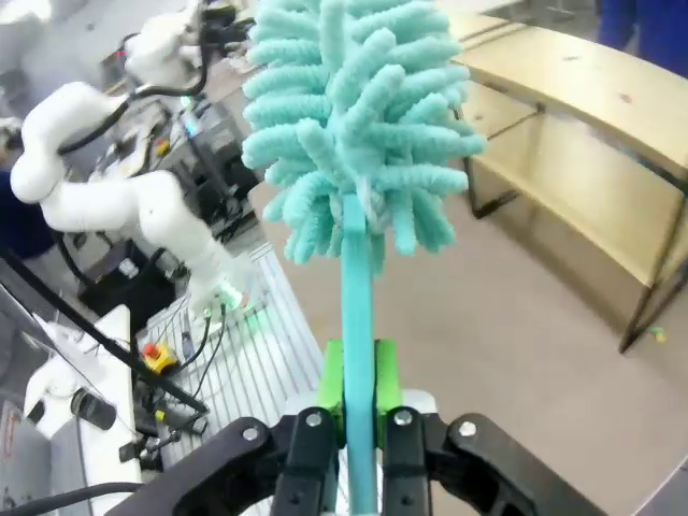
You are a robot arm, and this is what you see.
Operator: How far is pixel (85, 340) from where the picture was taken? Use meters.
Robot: 1.056 meters
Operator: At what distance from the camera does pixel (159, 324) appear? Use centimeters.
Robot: 115.0 centimeters
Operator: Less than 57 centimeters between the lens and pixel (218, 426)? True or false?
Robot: false
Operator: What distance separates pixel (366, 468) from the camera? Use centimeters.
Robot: 10.8 centimeters
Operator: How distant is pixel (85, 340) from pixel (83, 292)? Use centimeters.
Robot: 127.7 centimeters
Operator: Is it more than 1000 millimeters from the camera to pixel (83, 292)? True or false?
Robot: true
